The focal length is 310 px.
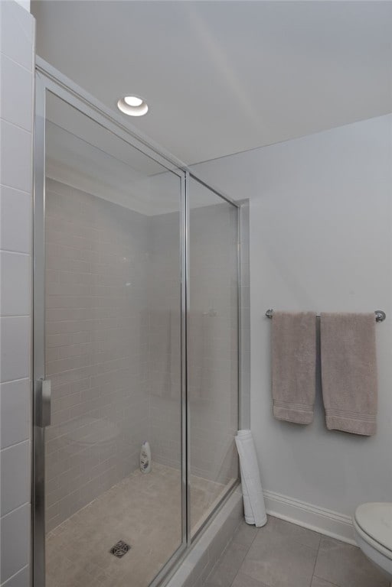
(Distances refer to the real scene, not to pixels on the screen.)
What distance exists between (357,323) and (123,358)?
120 centimetres

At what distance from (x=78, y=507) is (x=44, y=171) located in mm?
1273

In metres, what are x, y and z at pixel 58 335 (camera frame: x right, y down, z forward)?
(-0.48, 0.15, 1.10)

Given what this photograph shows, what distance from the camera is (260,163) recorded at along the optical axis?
199 cm

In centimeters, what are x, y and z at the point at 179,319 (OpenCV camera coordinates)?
(-9, 14, 162)

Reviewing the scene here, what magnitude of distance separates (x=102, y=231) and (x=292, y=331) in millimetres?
1152

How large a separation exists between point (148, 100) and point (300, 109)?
76 centimetres

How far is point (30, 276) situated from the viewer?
0.79 m

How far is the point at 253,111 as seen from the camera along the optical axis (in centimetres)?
160

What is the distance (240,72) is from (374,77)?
1.94ft

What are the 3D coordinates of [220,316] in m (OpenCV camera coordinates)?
(0.15, 0.14, 1.91)

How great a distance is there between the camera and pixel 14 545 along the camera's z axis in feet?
2.44

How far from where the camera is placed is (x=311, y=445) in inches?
71.1

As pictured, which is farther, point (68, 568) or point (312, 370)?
point (312, 370)

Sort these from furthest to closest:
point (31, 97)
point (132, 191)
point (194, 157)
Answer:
point (194, 157), point (132, 191), point (31, 97)

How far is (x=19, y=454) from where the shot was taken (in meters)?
0.76

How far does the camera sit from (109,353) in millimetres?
1456

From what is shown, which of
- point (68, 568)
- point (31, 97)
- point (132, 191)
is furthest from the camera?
point (132, 191)

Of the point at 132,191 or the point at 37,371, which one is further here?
the point at 132,191

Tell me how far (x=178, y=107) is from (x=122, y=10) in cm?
54

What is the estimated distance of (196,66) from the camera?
1288 mm

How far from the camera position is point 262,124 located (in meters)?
1.71

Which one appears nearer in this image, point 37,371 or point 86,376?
point 37,371
